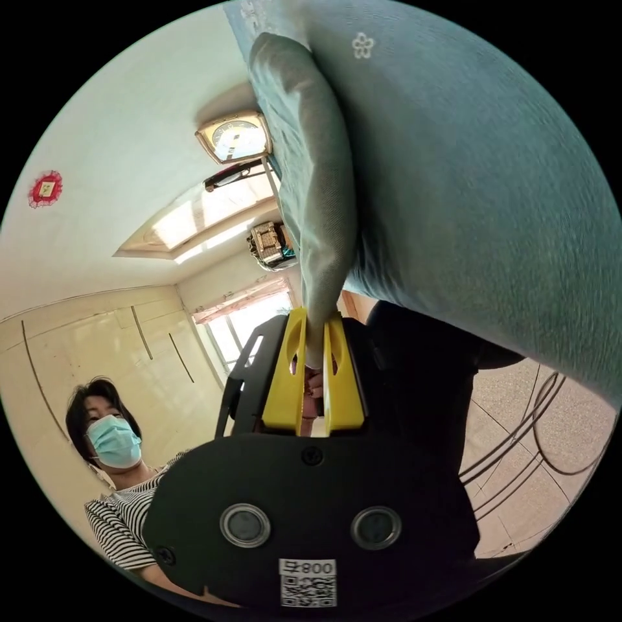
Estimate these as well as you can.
how far away is point [218, 204] from the camera in this shot
In metres, please. No need to be exact. Number only.
=> 1.5
Say the depth of point [295, 284]. In metres, please. No need to be exact. Number only.
=> 3.2
Check if point [204, 264] is closer to camera than point [251, 210].
=> no
